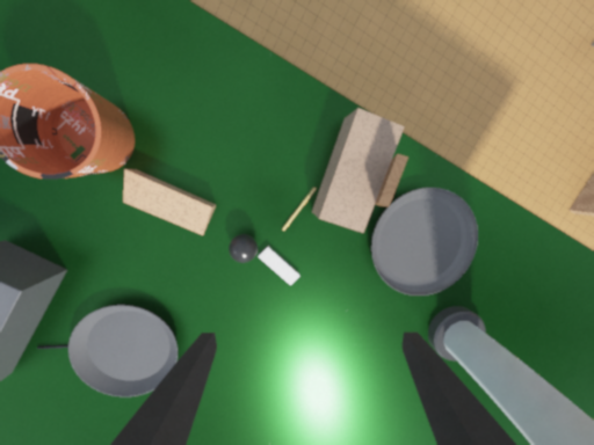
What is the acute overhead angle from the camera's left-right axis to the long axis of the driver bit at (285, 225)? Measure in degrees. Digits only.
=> 53
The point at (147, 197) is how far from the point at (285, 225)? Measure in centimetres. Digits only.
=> 19
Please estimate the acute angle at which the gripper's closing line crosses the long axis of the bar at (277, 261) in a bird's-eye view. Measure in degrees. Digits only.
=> 46
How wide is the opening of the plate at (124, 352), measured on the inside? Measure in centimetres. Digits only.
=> 14
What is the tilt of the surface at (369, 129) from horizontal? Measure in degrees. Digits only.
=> 0
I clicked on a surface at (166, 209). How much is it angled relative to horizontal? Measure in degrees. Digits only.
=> 29
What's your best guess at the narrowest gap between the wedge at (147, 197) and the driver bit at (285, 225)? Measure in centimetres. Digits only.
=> 10
